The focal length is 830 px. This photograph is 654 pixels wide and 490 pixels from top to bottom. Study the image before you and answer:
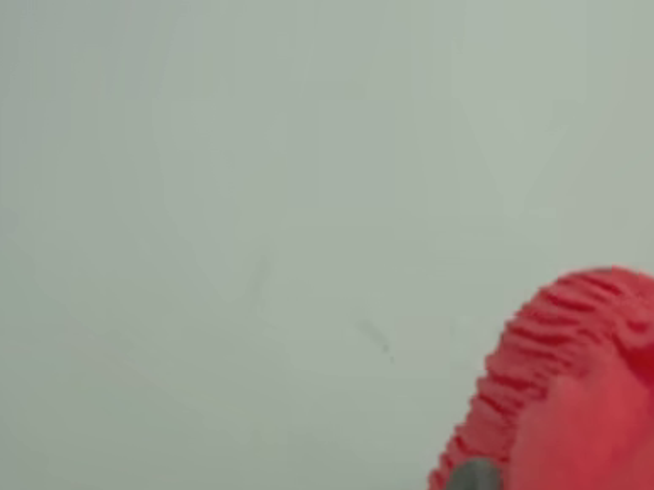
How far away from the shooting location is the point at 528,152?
2.298 feet

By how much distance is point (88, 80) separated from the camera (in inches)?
21.16

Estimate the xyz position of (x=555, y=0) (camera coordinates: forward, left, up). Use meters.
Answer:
(0.665, -0.178, 0.189)

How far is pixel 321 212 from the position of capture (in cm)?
63.1

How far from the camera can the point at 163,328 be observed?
23.67 inches

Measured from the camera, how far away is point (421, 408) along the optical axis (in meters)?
0.732

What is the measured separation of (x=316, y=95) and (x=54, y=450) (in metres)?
0.300

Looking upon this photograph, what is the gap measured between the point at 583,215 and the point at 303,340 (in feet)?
0.952

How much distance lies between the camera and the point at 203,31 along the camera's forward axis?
1.833 ft

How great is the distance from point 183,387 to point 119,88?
0.679ft

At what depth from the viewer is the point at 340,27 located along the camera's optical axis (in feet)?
1.958

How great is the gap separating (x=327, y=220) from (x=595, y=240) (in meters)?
0.285

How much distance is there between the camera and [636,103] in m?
0.739

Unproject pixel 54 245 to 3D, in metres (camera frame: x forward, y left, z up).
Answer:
(0.554, 0.162, -0.004)

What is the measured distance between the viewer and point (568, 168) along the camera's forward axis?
726 millimetres

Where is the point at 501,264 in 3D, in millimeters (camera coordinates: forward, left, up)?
(724, -152, -15)
